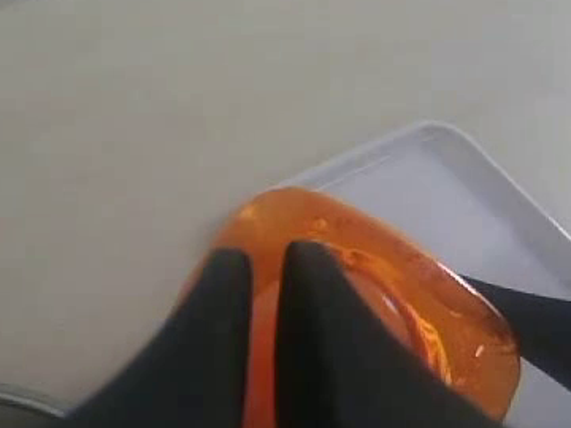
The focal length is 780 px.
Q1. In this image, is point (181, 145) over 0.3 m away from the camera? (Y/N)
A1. Y

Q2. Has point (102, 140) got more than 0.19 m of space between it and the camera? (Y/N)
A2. Y

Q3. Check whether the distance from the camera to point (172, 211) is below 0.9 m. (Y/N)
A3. Y

